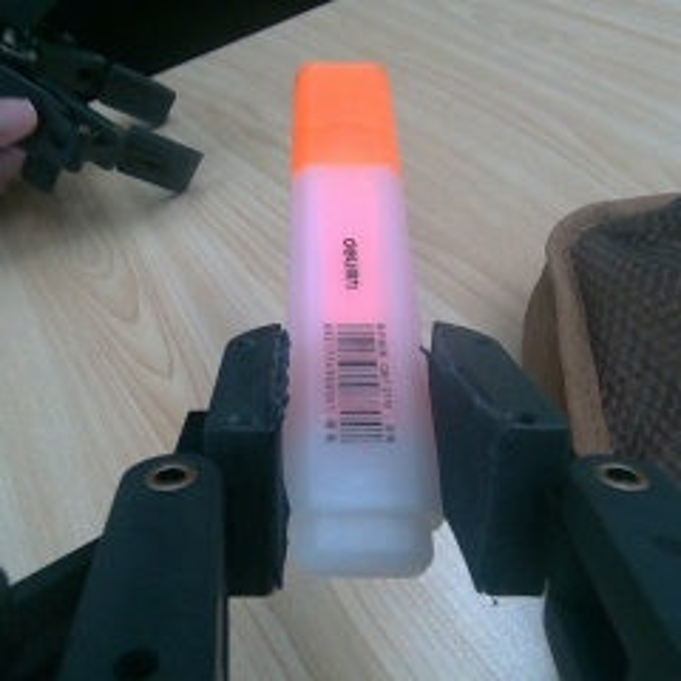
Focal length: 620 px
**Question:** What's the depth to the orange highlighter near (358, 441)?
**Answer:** Roughly 8.6cm

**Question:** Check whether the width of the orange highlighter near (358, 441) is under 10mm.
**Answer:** No

